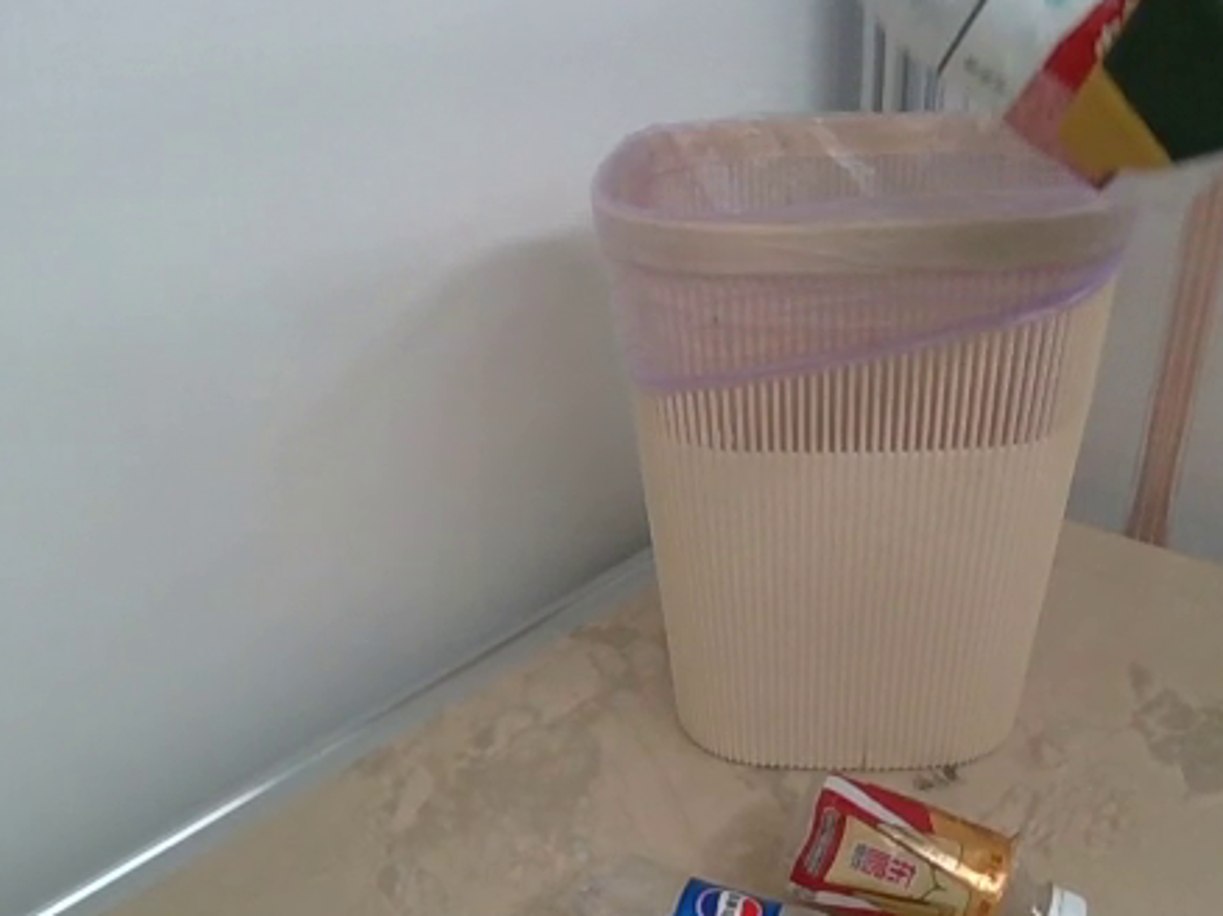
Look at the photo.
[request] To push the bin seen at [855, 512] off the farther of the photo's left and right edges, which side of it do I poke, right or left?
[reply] right
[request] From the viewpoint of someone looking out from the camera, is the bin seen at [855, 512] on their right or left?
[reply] right
